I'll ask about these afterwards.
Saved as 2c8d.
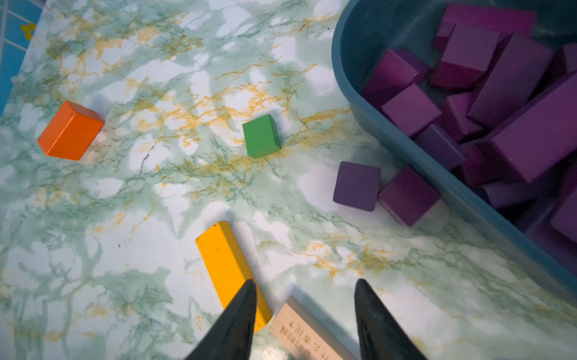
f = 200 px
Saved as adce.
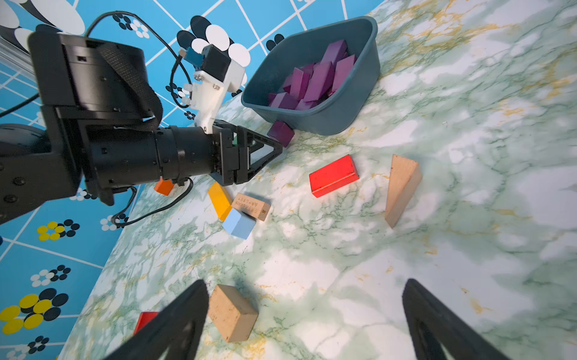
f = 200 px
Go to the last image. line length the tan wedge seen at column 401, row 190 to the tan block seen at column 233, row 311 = 8 inches.
